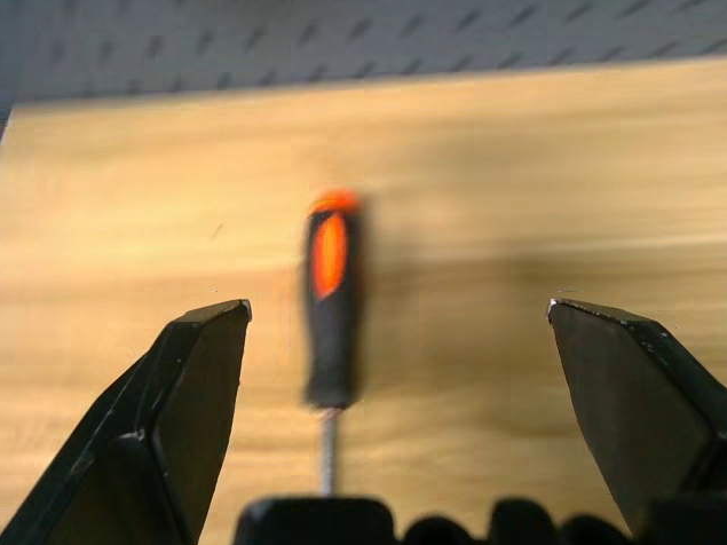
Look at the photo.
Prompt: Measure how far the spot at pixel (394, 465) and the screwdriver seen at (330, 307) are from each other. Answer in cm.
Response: 6.5cm

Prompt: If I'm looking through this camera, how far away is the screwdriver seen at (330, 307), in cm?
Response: 18.0cm

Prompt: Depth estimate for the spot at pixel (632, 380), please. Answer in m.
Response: 0.074m

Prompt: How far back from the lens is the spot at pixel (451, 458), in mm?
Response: 165mm

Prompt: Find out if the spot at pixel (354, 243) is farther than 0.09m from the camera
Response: Yes

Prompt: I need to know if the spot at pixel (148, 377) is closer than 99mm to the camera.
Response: Yes

